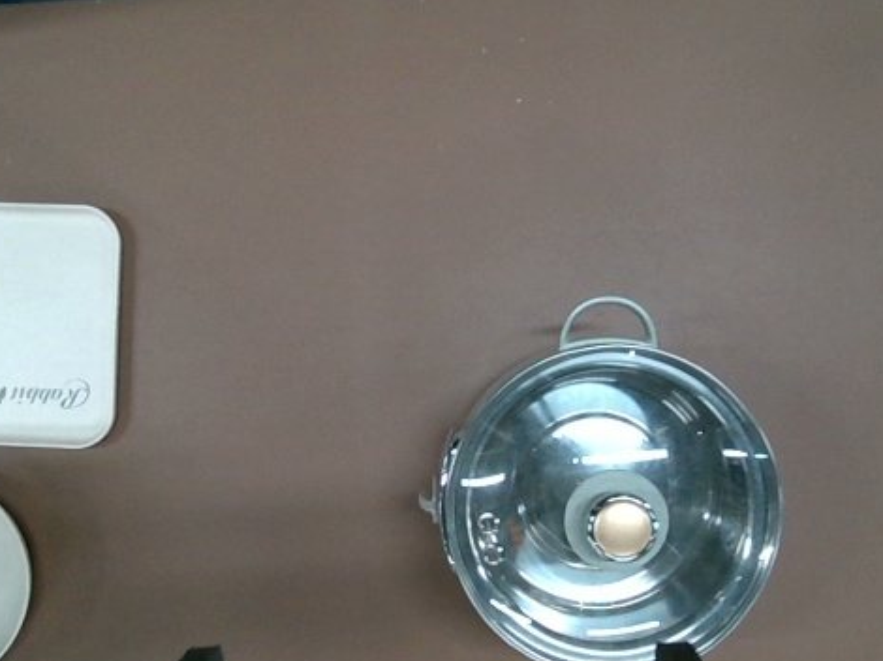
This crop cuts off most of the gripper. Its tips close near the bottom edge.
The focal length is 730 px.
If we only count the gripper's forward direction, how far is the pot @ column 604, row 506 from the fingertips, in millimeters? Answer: 313 mm
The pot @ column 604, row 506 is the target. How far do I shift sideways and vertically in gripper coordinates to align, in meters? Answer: 0.090 m right and 0.053 m down
